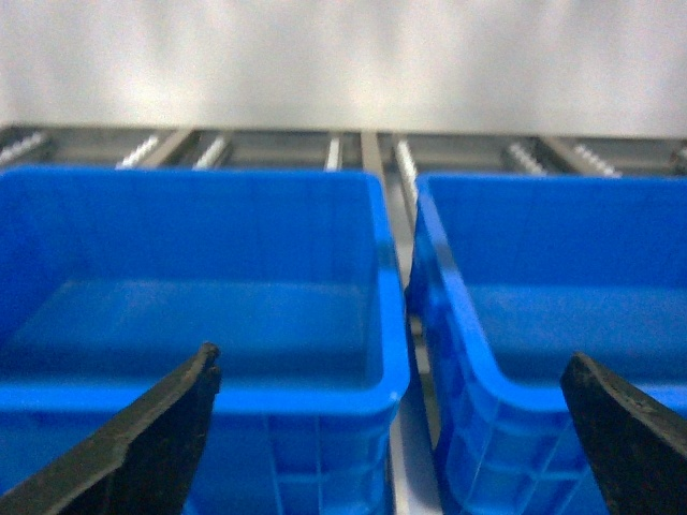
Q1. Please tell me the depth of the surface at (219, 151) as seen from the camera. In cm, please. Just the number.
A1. 100.9

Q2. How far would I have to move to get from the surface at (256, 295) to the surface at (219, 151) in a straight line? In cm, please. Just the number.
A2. 58.4

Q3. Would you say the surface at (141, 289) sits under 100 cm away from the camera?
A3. Yes

